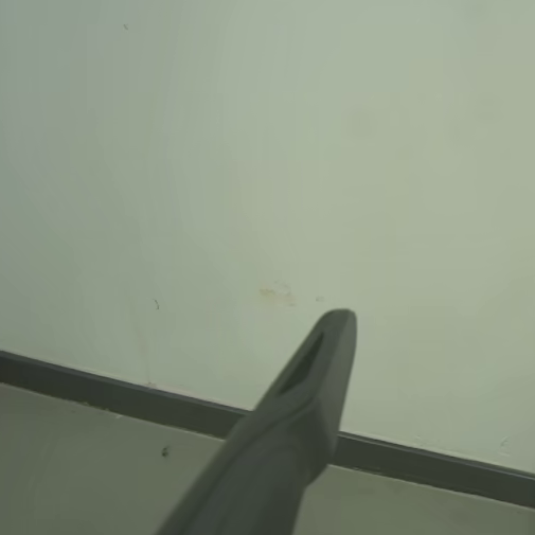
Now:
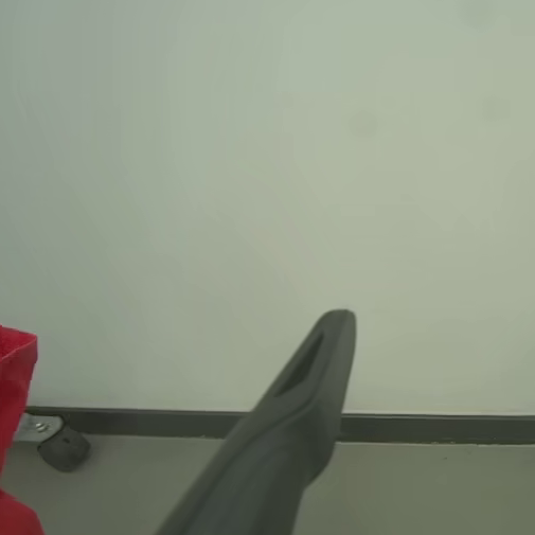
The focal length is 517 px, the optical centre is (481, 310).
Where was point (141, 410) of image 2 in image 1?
[13, 355]
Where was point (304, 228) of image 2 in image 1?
[245, 175]
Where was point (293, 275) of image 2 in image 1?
[222, 232]
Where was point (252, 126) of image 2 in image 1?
[202, 27]
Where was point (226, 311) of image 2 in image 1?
[131, 259]
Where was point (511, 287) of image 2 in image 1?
[487, 306]
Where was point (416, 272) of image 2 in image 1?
[375, 262]
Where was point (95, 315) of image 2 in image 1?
out of view
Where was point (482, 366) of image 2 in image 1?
[432, 391]
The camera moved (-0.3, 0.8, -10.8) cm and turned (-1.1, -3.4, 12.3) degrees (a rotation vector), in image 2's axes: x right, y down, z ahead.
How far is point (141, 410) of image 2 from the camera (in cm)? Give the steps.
Same point in image 1: (13, 355)
Lens distortion: too large to triangulate
Depth ~ 69.9 cm
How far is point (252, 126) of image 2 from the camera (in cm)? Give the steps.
Same point in image 1: (202, 27)
Lens distortion: too large to triangulate
Depth ~ 47.1 cm
